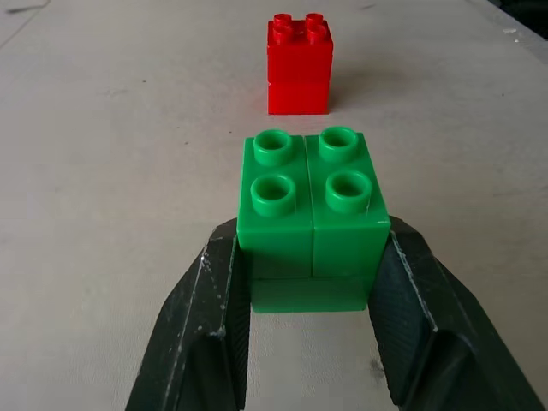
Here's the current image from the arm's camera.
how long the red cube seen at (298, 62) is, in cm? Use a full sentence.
The object referred to as the red cube seen at (298, 62) is roughly 4.9 centimeters long.
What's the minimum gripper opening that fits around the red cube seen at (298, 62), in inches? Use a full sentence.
The estimated width of the red cube seen at (298, 62) is 1.3 inches.
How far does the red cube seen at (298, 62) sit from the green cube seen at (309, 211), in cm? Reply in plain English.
Straight-line distance, the green cube seen at (309, 211) to the red cube seen at (298, 62): 11.9 centimeters.
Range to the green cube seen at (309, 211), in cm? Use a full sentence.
The green cube seen at (309, 211) is at a depth of 7.4 centimeters.
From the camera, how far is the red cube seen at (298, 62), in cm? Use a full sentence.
The red cube seen at (298, 62) has a depth from the camera of 16.8 centimeters.
